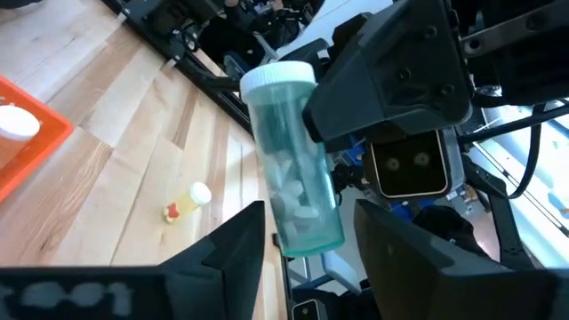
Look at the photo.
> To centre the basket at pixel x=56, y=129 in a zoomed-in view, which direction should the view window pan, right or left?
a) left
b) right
a) left
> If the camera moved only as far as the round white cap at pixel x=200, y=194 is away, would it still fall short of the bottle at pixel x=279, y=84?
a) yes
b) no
b) no
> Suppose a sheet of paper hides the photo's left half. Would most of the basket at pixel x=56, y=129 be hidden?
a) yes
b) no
a) yes
